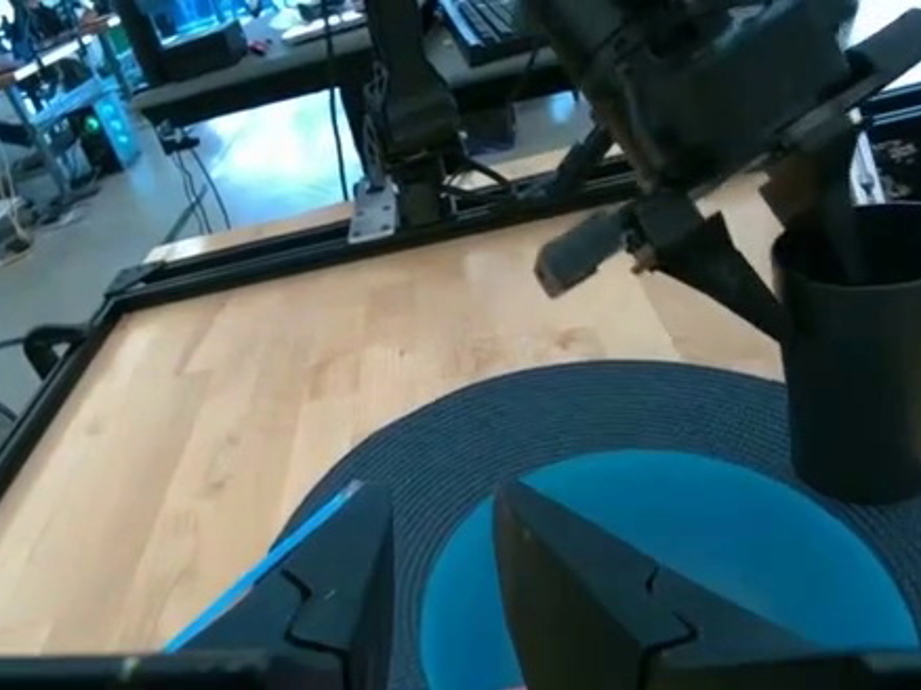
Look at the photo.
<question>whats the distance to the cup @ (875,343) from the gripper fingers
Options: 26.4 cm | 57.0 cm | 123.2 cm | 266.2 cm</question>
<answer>26.4 cm</answer>
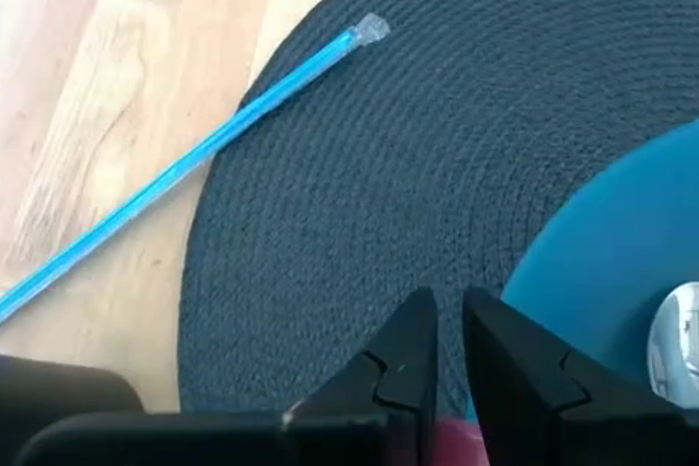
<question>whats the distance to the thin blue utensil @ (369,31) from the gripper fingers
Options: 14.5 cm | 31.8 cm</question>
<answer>14.5 cm</answer>
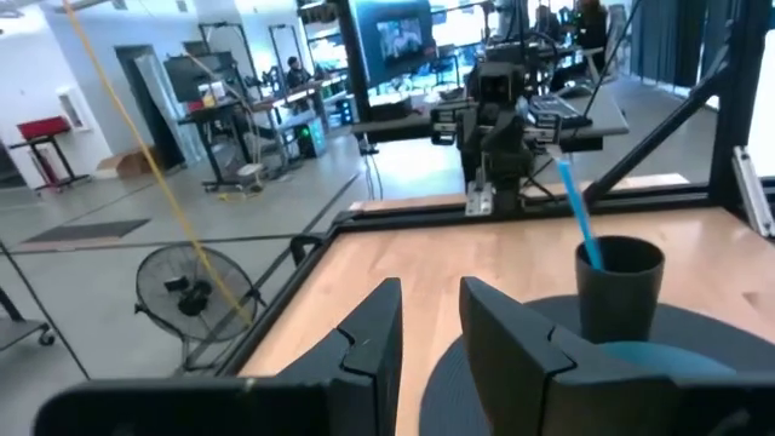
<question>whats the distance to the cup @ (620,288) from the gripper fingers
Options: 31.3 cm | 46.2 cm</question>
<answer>31.3 cm</answer>
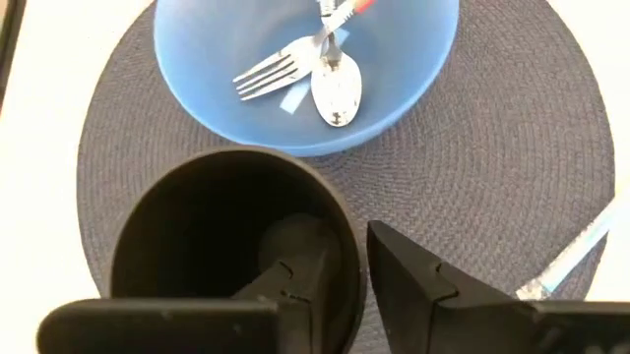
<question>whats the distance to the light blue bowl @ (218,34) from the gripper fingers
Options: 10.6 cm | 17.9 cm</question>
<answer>17.9 cm</answer>
